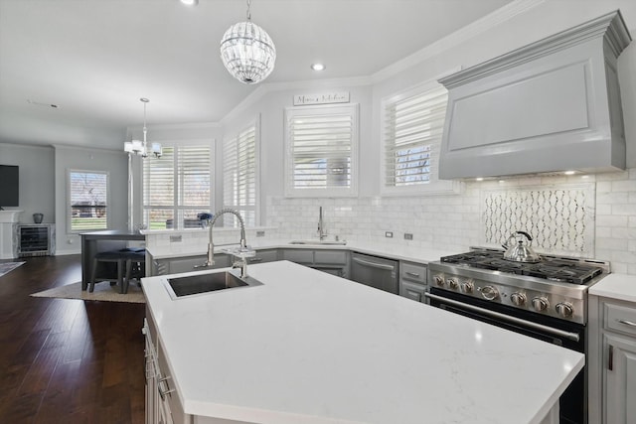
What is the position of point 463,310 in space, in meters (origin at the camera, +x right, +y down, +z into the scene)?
(0.93, 0.63, 2.03)

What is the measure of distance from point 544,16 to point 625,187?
1.36 m

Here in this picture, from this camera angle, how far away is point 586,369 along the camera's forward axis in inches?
63.7

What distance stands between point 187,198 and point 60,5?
382 centimetres

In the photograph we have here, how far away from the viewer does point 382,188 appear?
3541 mm

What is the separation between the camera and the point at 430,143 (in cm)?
307

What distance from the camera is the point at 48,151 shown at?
8.40 m

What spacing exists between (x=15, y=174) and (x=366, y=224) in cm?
903

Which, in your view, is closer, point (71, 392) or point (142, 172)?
point (71, 392)

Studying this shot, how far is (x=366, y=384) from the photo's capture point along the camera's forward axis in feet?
2.28

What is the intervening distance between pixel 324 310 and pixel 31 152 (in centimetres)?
1041

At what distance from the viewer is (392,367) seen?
2.53 feet

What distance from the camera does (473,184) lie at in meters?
2.77

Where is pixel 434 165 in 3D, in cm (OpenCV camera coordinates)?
(112, -45, 303)

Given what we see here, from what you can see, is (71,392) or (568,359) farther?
(71,392)

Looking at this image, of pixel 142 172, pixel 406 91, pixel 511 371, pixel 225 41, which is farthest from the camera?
pixel 142 172

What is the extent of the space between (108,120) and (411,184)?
5.67 meters

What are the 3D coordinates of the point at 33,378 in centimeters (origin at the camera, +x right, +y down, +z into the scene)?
(-211, 124, 234)

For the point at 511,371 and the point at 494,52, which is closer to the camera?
the point at 511,371

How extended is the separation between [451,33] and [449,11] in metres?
0.33

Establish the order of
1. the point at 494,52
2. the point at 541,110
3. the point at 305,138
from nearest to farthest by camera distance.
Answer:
the point at 541,110 < the point at 494,52 < the point at 305,138

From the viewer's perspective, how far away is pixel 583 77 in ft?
5.93

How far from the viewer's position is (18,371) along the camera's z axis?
2.43 metres
